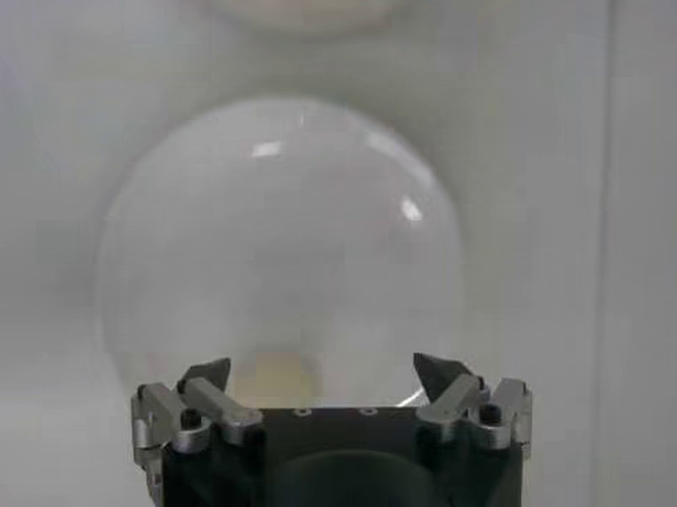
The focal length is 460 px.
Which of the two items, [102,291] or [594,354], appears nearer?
[102,291]

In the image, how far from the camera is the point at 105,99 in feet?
1.182

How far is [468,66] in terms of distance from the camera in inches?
17.27

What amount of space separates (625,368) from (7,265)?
0.572 meters

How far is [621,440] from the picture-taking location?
467 millimetres

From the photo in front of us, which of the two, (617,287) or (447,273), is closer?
(447,273)

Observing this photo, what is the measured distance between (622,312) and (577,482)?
174 mm

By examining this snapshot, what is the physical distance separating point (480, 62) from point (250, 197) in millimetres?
255

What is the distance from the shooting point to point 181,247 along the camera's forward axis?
363 mm

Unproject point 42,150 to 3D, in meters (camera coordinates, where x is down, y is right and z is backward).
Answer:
(-0.083, -0.238, -0.347)

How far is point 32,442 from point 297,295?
242 mm

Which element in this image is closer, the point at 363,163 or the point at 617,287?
the point at 363,163

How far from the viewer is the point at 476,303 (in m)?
0.433

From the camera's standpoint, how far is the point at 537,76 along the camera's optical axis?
45.5cm

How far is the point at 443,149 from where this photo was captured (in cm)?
43.0

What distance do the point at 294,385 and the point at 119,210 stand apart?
0.203m

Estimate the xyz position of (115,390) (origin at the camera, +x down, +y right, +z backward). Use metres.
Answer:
(0.112, -0.182, -0.354)

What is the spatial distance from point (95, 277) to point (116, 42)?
196 mm

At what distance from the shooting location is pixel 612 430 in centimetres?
46.5

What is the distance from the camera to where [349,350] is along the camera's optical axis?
0.400 m

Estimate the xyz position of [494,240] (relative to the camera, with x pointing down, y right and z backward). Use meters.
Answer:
(-0.012, 0.146, -0.440)
